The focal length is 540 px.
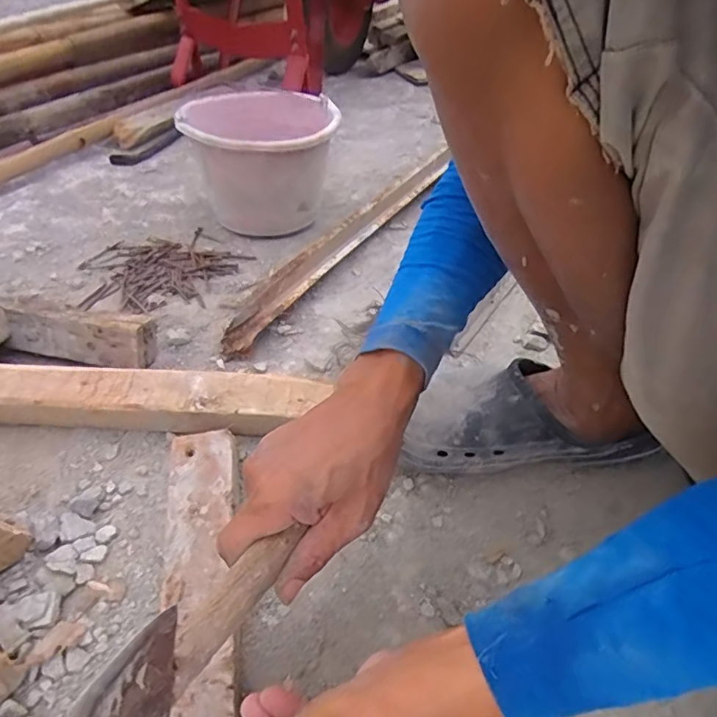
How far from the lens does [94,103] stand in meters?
1.17

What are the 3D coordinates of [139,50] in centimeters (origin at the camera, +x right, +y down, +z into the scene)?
(-59.2, -83.5, 147.3)

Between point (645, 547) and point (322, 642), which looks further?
point (322, 642)

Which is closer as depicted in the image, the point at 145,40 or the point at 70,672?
the point at 70,672

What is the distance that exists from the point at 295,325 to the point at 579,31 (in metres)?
0.50

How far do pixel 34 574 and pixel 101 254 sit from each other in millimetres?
498

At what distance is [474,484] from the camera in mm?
488

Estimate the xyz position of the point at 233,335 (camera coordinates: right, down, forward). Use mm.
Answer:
(-145, -27, 629)

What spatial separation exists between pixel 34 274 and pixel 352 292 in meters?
0.43

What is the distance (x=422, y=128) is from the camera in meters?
1.24

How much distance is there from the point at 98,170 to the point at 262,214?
1.466ft

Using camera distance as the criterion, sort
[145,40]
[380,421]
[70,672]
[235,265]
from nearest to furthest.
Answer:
[380,421] → [70,672] → [235,265] → [145,40]

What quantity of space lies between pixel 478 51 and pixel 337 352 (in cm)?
41.9

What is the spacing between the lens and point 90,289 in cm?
70.9

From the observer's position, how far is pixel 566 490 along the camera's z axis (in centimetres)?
48.3

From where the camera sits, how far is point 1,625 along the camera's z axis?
1.261 ft

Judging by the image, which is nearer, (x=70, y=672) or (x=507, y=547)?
(x=70, y=672)

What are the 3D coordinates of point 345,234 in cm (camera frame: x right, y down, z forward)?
(-1.8, -17.8, 78.1)

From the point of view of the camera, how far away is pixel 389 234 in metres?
0.83

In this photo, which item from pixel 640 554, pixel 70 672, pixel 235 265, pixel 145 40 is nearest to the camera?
pixel 640 554

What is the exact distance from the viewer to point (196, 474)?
44.7 centimetres

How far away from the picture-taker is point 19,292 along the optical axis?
0.71 meters

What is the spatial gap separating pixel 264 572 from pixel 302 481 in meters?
0.05
